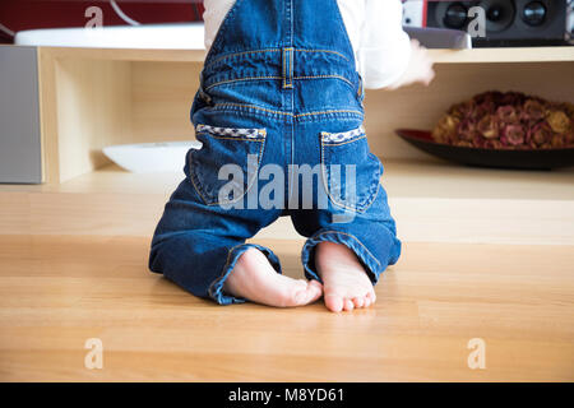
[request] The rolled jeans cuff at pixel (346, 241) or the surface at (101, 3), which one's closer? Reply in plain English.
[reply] That would be the rolled jeans cuff at pixel (346, 241).
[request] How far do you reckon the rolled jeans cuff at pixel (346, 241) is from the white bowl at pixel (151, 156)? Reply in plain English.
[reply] Just about 59.0 centimetres.
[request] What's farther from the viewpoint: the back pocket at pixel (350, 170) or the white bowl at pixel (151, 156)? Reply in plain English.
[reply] I think the white bowl.
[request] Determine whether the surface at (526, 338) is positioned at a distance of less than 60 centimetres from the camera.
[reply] no
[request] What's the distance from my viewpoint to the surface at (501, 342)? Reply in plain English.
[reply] That's 97.9 centimetres.
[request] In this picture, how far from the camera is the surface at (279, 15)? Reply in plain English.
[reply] The camera is 106.9 centimetres from the surface at (279, 15).
